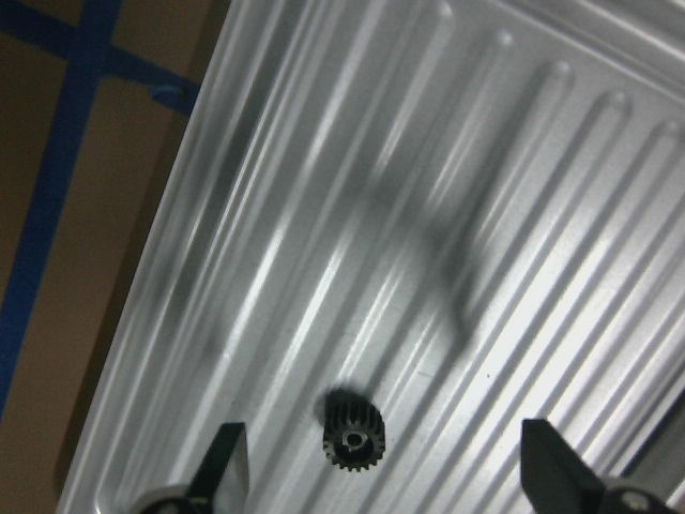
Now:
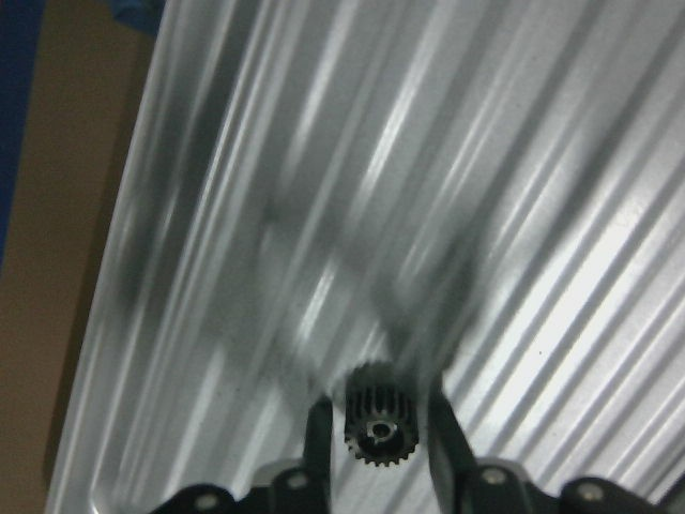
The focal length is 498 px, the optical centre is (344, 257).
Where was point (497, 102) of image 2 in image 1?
[450, 173]
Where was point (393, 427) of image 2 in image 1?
[364, 437]
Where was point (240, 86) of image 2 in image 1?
[249, 154]
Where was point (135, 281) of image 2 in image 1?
[152, 306]
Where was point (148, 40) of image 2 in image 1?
[178, 116]
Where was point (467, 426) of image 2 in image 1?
[427, 439]
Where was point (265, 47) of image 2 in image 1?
[271, 125]
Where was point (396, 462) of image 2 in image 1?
[366, 467]
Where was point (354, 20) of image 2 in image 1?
[341, 108]
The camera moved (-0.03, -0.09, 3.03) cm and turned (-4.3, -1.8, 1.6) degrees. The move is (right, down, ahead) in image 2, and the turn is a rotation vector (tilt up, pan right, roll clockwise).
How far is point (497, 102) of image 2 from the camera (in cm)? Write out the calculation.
Match in image 1: (450, 173)
Lens distortion: small
Without the rotation = (450, 173) rotated by (4.3, 1.8, -1.6) degrees = (465, 130)
Parallax in x = 465 - 497 = -32 px
Pixels from centre = 465 - 344 = 121 px
Depth = (focal length * move right - pixels from centre * move ahead) / parallax = (498 * (-0.03) - 121 * 3.03) / (-32) = (-14.94 - 366.63) / (-32) = -381.57 / (-32) = 11.9 cm
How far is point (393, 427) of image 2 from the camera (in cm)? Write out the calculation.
Match in image 1: (364, 437)
Lens distortion: small
Without the rotation = (364, 437) rotated by (4.3, 1.8, -1.6) degrees = (383, 395)
Parallax in y = 395 - 427 = -32 px
Pixels from centre = 395 - 257 = 138 px
Depth = (focal length * move down - pixels from centre * move ahead) / parallax = (498 * (-0.09) - 138 * 3.03) / (-32) = (-44.82 - 418.14) / (-32) = -462.96 / (-32) = 14.5 cm
